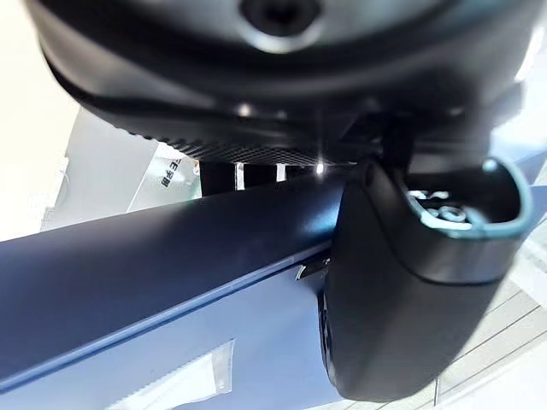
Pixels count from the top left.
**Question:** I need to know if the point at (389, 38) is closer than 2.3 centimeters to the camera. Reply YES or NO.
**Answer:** NO

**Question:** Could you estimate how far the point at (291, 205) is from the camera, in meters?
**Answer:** 0.091 meters

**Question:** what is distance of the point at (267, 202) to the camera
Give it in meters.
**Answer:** 0.091 meters

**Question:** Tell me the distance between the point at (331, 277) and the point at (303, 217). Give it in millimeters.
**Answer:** 24 millimeters

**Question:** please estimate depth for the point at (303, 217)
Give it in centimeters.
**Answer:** 8.9 centimeters

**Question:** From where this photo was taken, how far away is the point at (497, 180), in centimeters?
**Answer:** 4.6 centimeters

